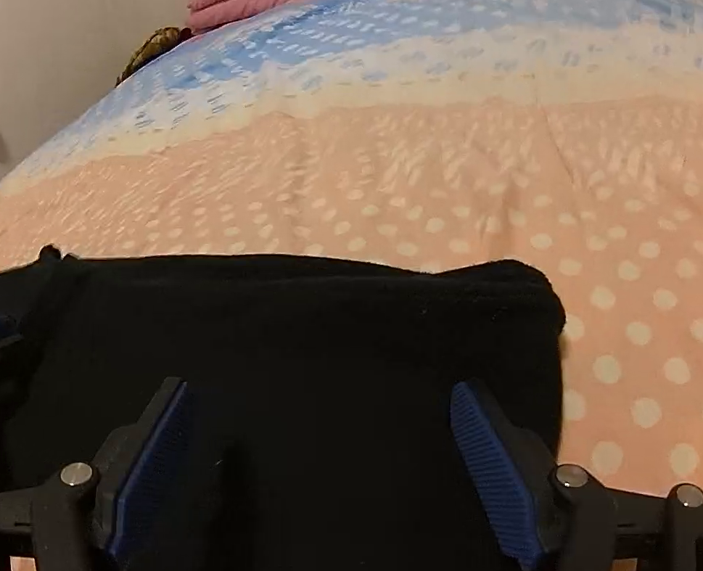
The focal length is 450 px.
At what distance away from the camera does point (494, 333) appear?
0.438ft

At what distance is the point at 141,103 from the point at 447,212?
2.449 ft

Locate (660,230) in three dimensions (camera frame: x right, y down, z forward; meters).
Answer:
(0.129, -0.021, 0.151)

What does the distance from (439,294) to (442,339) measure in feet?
0.053

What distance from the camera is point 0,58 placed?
1.258 meters

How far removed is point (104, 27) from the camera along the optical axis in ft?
5.766

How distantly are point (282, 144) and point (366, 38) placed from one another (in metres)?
0.327

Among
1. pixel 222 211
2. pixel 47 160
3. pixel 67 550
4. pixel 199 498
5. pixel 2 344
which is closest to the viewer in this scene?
pixel 67 550

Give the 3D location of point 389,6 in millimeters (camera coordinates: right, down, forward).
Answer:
(79, -521, 719)

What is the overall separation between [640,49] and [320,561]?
1.550ft

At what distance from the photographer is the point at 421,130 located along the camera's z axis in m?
0.289

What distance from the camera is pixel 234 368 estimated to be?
0.504 feet

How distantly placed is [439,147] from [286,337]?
0.166 m

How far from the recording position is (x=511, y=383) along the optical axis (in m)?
0.123

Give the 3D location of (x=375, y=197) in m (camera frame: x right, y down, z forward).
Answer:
(0.013, -0.046, 0.233)

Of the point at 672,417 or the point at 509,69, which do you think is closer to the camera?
the point at 672,417

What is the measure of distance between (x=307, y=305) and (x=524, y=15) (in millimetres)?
548

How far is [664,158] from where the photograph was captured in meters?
0.189

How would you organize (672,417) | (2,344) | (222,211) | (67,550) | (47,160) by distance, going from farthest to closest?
1. (47,160)
2. (222,211)
3. (2,344)
4. (672,417)
5. (67,550)

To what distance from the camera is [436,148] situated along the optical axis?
0.261 m

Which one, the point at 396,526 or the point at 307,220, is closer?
the point at 396,526

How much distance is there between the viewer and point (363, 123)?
0.323m

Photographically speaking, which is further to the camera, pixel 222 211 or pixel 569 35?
pixel 569 35
